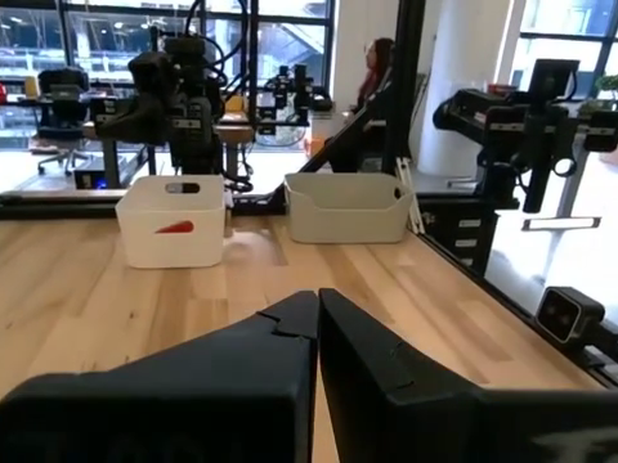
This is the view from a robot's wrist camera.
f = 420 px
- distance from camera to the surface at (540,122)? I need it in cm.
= 72.1
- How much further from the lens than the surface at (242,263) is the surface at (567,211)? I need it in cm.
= 310.7
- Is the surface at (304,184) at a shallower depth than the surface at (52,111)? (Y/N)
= Y
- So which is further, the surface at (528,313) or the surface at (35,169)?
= surface at (35,169)
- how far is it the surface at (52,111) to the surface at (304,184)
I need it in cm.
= 341.3
